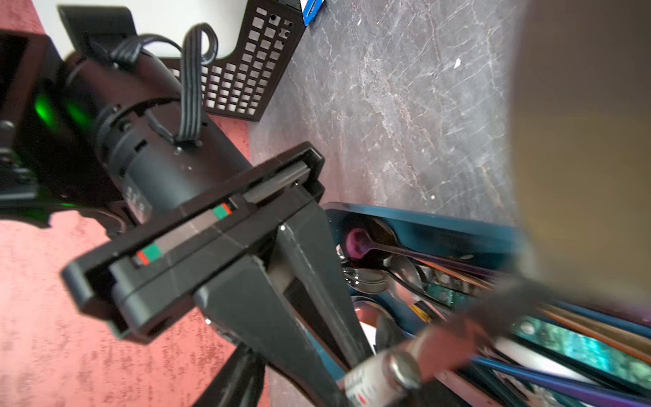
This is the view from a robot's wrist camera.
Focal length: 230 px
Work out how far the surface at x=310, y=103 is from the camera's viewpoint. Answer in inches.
13.8 inches
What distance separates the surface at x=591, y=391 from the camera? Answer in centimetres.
10.6 centimetres
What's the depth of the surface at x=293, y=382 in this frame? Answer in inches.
3.1 inches
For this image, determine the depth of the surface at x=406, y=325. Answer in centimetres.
20.6 centimetres
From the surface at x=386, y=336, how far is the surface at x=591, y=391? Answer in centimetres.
11.1 centimetres
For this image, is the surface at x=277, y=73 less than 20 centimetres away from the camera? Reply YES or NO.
NO
